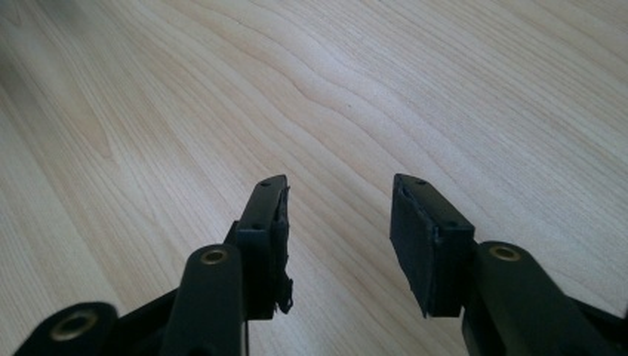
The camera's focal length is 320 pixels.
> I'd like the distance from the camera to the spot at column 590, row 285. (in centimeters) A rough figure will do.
13 centimeters.
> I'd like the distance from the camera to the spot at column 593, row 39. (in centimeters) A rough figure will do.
16 centimeters.
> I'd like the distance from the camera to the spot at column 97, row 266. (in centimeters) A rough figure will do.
17 centimeters.
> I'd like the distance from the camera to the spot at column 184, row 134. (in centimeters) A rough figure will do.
18 centimeters.
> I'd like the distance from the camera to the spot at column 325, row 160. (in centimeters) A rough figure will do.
17 centimeters.
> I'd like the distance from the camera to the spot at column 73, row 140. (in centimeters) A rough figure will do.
20 centimeters.
